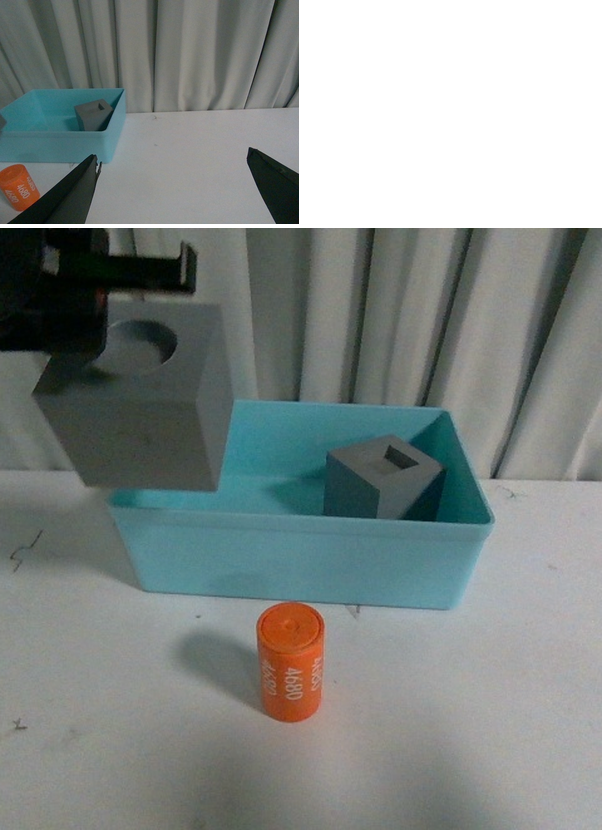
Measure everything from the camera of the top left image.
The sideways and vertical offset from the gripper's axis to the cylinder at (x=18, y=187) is 24.2 centimeters left and 20.8 centimeters down.
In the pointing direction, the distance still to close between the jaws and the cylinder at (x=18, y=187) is 14.2 centimeters.
